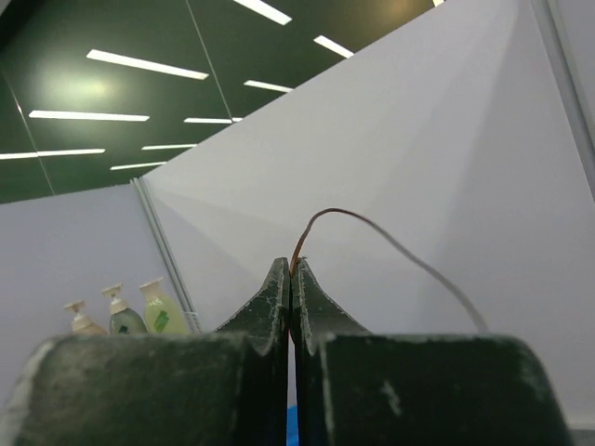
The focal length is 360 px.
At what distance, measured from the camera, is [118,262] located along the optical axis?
3.715 ft

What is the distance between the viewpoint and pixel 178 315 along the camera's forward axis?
0.935 m

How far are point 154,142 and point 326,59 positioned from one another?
3.701 feet

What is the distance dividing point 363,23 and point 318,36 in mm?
230

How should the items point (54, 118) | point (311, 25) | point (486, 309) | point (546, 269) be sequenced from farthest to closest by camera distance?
1. point (54, 118)
2. point (311, 25)
3. point (486, 309)
4. point (546, 269)

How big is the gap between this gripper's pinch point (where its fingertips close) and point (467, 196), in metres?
0.745

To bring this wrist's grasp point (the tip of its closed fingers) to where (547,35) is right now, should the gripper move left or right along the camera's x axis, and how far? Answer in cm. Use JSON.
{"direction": "right", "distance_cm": 43.8}

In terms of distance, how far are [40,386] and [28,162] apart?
8.967 feet

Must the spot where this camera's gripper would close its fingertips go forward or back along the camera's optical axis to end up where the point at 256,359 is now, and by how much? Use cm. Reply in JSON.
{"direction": "back", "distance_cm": 10.8}

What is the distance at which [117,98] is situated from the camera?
224.5 centimetres

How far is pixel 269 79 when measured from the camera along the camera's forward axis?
6.202 feet

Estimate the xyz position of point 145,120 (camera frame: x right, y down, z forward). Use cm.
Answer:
(-91.2, -62.6, 219.1)

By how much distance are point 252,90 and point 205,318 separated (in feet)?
3.987

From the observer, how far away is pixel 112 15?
2126 mm

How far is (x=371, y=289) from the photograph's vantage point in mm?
951

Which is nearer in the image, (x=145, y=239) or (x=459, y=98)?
(x=459, y=98)

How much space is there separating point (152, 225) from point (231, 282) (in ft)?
1.171

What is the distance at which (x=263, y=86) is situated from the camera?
1896 millimetres

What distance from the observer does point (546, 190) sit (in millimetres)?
715

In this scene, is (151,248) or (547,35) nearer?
(547,35)

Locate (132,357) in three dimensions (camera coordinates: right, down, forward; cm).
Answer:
(-1.5, 1.2, 3.3)

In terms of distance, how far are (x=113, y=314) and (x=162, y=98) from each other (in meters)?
1.564

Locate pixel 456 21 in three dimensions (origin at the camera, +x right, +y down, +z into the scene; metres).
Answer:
(0.322, -0.406, 0.723)

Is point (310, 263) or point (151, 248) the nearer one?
point (310, 263)

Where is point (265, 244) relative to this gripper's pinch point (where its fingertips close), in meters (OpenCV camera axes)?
(-0.088, 0.045, 0.936)

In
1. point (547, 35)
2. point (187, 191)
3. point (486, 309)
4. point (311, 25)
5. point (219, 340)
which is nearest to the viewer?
point (219, 340)

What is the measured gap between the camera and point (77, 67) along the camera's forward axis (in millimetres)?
2333
